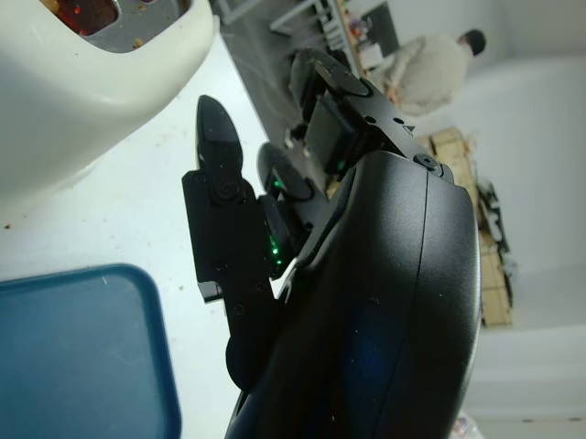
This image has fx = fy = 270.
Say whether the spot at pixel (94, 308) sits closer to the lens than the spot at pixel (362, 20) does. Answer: Yes.
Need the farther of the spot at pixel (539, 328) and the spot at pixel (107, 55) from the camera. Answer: The spot at pixel (539, 328).
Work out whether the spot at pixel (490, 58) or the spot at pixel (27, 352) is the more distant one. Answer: The spot at pixel (490, 58).
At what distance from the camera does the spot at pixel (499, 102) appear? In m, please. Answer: 2.66 m.
